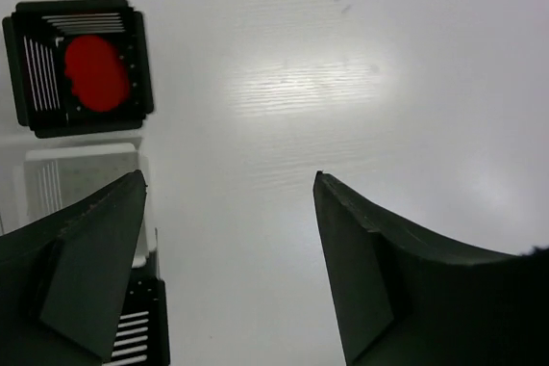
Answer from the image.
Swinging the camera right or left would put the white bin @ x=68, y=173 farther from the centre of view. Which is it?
Right.

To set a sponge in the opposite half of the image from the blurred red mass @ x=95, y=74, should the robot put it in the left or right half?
Right.

